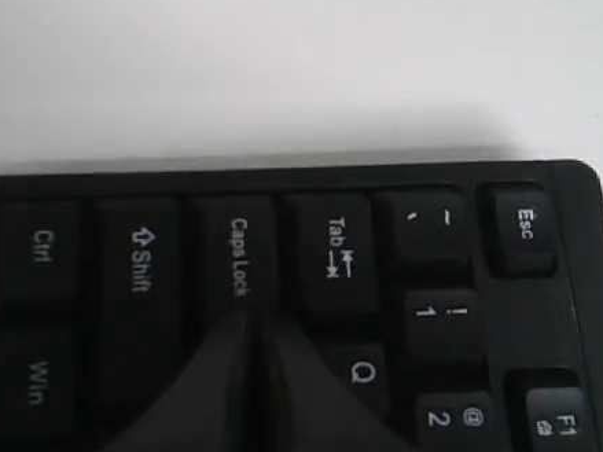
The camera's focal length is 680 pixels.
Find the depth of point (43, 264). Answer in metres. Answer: The camera sees point (43, 264) at a depth of 0.124 m.
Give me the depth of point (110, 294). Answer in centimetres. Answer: From the lens, point (110, 294) is about 12.4 cm away.
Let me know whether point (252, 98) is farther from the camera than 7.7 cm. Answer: Yes
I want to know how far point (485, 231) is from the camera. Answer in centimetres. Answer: Relative to the camera, point (485, 231) sits at a depth of 13.9 cm.
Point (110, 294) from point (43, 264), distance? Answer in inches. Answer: Measured in 3D, the distance from point (110, 294) to point (43, 264) is 0.6 in.
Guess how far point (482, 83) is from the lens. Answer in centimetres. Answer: The distance between the lens and point (482, 83) is 17.1 cm.
